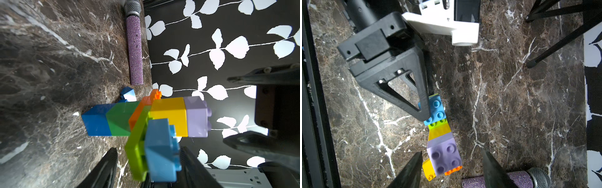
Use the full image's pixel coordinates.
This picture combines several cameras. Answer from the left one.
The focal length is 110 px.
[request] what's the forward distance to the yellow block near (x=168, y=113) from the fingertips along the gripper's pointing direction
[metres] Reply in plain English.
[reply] Along the tool axis, the yellow block near (x=168, y=113) sits beyond the tool tip by 0.026 m.
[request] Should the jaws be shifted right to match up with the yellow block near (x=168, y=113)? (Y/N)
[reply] Y
